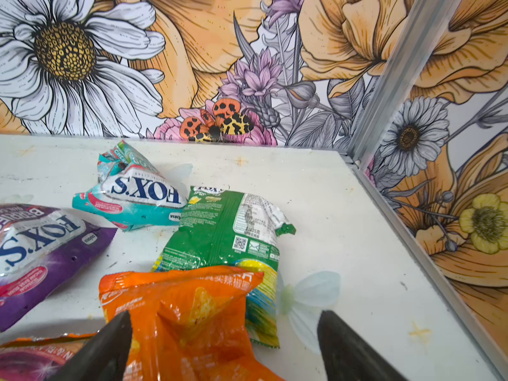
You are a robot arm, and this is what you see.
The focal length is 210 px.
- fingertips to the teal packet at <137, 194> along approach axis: 5.6 inches
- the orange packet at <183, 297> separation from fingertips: 1.8 inches
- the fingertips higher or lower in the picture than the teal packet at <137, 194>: Lower
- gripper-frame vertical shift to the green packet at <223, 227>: 0.8 inches down
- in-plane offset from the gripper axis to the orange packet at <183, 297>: 0.9 inches to the left and 0.8 inches down
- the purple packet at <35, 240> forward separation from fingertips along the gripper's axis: 3.5 inches
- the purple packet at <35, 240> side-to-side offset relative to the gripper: 6.2 inches to the left
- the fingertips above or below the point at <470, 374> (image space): Above
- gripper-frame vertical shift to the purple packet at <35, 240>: 0.8 inches down
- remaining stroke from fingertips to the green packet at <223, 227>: 4.1 inches
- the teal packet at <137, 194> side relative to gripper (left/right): Left
